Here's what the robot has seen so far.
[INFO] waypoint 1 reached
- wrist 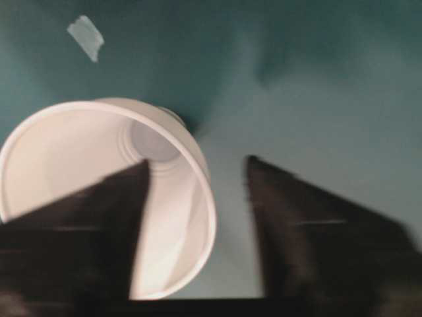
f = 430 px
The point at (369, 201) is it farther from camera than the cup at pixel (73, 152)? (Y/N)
Y.
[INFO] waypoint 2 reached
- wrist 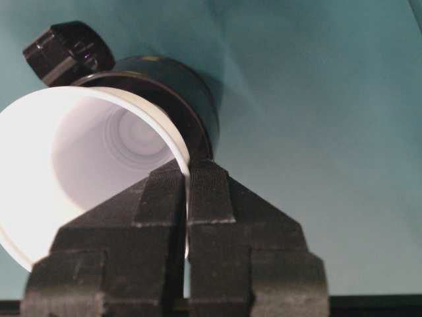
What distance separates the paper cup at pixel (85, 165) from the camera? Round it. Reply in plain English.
The depth is 18 cm.
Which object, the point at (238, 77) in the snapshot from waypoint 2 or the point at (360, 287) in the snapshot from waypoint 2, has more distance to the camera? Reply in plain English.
The point at (360, 287) in the snapshot from waypoint 2 is the more distant one.
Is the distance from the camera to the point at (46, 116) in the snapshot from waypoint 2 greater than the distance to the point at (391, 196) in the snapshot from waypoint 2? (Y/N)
N.
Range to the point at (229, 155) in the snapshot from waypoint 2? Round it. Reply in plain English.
25 cm or so.
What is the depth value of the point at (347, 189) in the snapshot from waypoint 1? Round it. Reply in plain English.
22 cm, roughly.
